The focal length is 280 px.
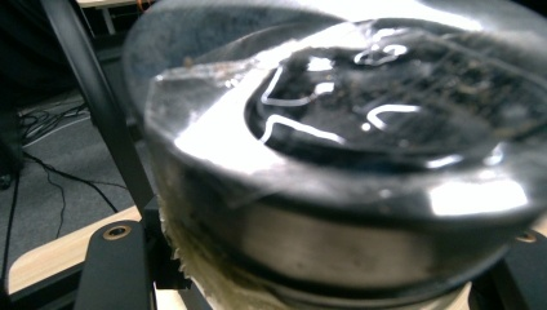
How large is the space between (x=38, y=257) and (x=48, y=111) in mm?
1918

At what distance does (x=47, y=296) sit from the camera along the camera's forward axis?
0.35m

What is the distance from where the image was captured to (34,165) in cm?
148.0

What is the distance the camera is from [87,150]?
1.58m

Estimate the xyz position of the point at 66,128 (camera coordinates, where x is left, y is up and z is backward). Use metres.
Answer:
(1.287, 0.162, -1.731)

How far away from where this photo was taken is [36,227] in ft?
3.90

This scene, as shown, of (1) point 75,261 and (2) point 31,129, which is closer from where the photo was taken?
(1) point 75,261

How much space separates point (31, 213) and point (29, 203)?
74 mm

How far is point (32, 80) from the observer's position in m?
1.78

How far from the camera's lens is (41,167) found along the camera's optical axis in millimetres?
1469

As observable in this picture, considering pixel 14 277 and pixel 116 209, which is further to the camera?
pixel 116 209

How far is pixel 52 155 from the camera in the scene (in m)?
1.54

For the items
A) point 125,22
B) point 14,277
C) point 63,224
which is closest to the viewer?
point 14,277

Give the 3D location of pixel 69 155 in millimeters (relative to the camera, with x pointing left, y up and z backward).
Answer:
(1128, -7, -1538)

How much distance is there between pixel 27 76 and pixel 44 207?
1013mm

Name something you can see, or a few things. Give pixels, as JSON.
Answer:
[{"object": "round tin", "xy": [348, 160]}]

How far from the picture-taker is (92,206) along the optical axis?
1281 millimetres

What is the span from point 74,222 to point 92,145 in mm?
559
